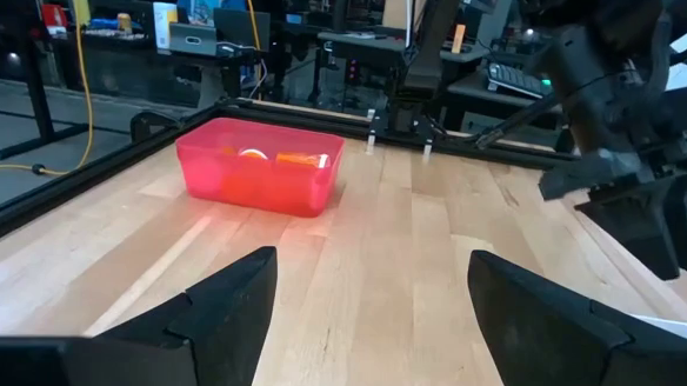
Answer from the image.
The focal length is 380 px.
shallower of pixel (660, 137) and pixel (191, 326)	pixel (191, 326)
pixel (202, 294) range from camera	7 centimeters
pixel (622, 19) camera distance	27 centimeters
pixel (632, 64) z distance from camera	28 centimeters
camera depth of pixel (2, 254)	32 centimeters
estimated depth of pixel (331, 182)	46 centimeters
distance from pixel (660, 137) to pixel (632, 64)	6 centimeters
